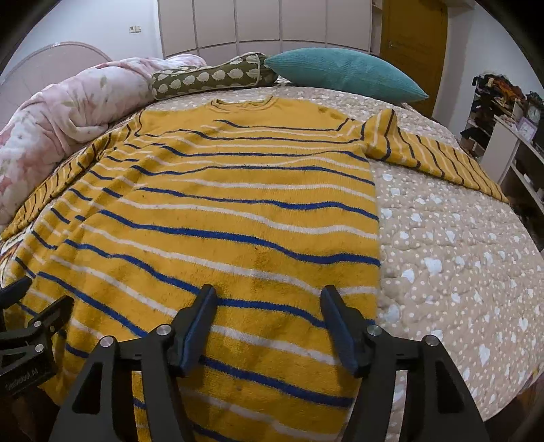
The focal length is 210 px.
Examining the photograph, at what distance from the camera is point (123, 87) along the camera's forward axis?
0.408 metres

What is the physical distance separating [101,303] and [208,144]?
0.717ft

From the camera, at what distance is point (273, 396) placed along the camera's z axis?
7.8 centimetres

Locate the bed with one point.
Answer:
[459, 258]

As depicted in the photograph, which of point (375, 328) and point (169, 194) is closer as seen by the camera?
point (375, 328)

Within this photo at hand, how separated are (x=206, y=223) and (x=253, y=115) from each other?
0.248 meters

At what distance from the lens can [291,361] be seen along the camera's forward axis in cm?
9.0

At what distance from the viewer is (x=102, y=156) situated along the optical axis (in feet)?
0.824

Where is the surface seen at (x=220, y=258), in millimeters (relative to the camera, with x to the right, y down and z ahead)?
(-30, 15, 129)

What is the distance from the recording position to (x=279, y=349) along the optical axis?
94 mm

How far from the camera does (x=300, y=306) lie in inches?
4.31

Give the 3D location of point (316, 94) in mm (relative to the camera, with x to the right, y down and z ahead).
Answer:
(111, -324, 394)

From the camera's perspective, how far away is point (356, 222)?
0.140 meters

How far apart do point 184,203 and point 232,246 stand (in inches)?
2.55

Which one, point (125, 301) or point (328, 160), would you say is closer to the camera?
point (125, 301)

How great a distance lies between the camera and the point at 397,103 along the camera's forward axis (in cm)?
39.0

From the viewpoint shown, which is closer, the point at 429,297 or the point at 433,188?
the point at 429,297

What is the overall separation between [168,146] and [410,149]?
32.8cm
